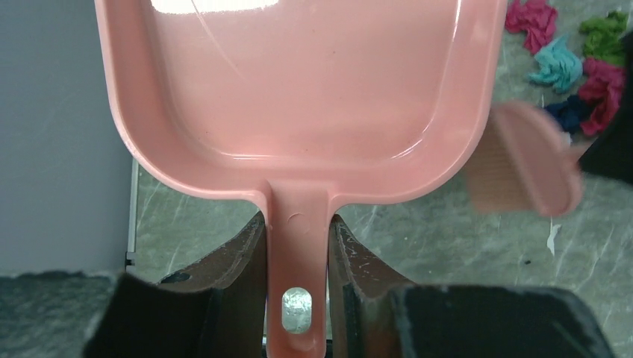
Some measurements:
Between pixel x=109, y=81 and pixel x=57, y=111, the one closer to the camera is pixel x=109, y=81.
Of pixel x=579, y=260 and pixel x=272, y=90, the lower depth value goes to pixel x=272, y=90.
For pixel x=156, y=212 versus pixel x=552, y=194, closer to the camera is pixel x=552, y=194.
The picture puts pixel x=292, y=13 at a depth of 130 millimeters.
